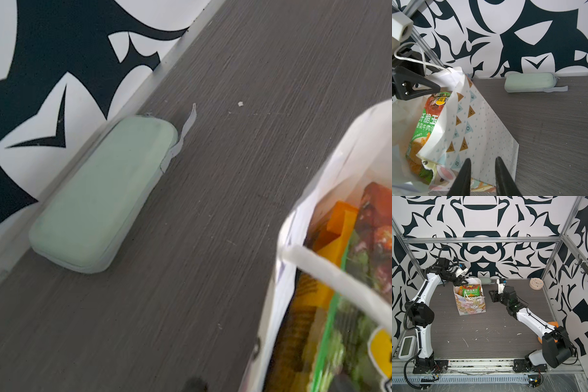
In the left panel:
1. Report the depth value at pixel (140, 27).
I'd say 44.7 cm.
2. I'm wondering how far pixel (376, 230) is from pixel (88, 43).
It comes to 37.2 cm.
3. Compute the depth difference, pixel (269, 31) minus pixel (144, 176).
Roughly 12.1 cm.
